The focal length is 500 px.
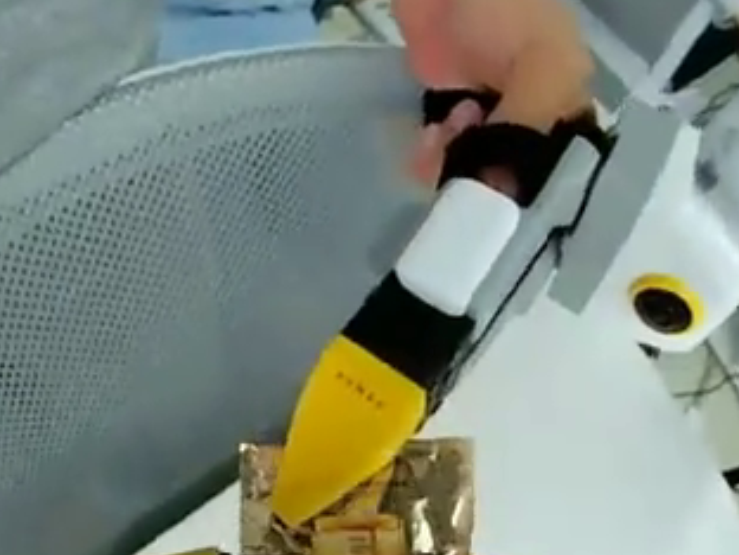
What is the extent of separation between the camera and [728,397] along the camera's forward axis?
1560mm

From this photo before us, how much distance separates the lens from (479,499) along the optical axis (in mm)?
279

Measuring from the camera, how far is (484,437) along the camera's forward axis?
30.1 cm

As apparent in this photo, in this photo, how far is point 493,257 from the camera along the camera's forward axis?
0.114m

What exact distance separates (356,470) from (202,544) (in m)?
0.167

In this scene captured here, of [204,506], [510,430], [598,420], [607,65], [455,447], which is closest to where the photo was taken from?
[455,447]

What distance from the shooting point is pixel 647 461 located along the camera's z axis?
13.40 inches

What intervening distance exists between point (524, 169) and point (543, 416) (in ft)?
0.826

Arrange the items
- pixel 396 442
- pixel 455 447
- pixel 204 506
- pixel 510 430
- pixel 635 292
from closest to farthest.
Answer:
1. pixel 396 442
2. pixel 455 447
3. pixel 635 292
4. pixel 204 506
5. pixel 510 430

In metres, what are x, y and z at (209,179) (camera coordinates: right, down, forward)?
(-0.062, -0.039, 0.186)

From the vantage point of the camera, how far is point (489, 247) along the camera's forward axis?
114 mm

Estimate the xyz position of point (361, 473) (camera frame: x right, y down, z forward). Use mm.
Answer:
(-2, 42, 102)

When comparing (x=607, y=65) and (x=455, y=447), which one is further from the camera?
(x=607, y=65)

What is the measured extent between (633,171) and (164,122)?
15.2cm

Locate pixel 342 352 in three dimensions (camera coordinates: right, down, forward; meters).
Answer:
(-0.006, 0.017, 0.111)

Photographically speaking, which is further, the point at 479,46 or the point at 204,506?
the point at 204,506

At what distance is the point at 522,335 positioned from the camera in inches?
13.83

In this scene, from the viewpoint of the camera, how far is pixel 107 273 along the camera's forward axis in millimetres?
170

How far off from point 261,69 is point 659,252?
0.504 feet

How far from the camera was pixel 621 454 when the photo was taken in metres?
0.334

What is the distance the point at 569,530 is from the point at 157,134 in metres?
0.330

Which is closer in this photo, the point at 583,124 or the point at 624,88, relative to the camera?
the point at 583,124

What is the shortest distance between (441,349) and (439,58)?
0.123m
